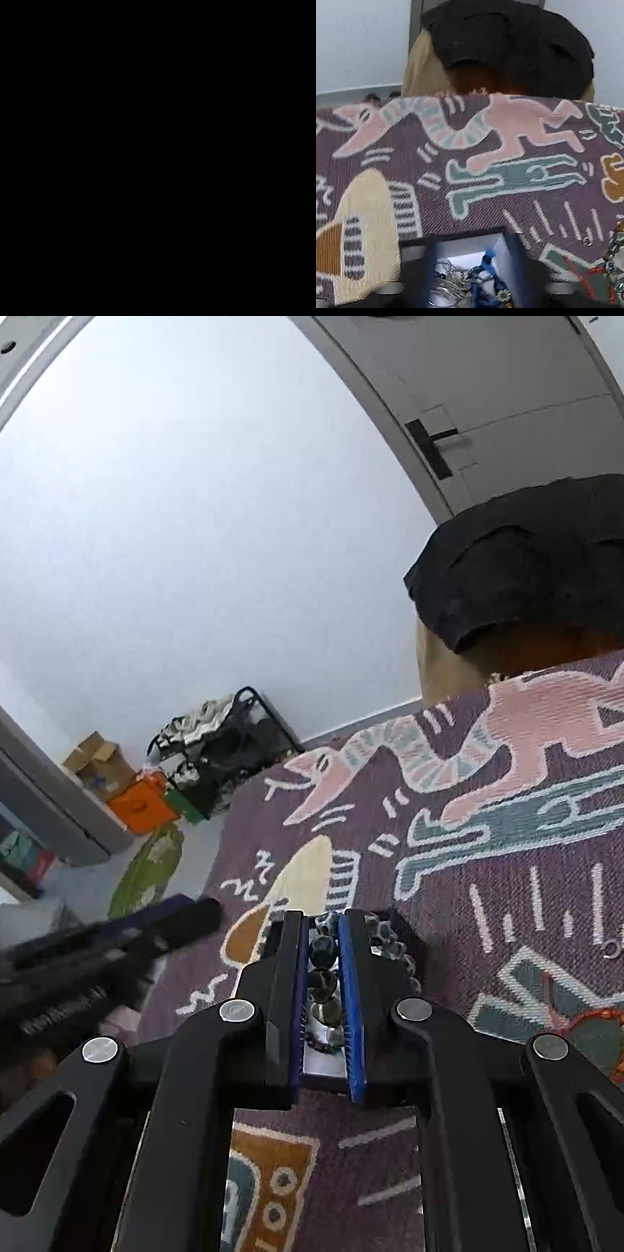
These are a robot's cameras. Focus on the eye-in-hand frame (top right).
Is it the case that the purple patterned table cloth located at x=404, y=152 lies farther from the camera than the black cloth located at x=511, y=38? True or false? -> False.
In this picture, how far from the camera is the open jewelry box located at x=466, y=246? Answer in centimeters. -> 24.4 cm.
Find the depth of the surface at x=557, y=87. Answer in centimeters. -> 60.1 cm.
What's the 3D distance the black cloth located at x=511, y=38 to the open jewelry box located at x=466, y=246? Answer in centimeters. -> 52.9 cm.
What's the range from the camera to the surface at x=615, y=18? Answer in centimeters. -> 96.3 cm.
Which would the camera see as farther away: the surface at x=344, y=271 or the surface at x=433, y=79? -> The surface at x=433, y=79.
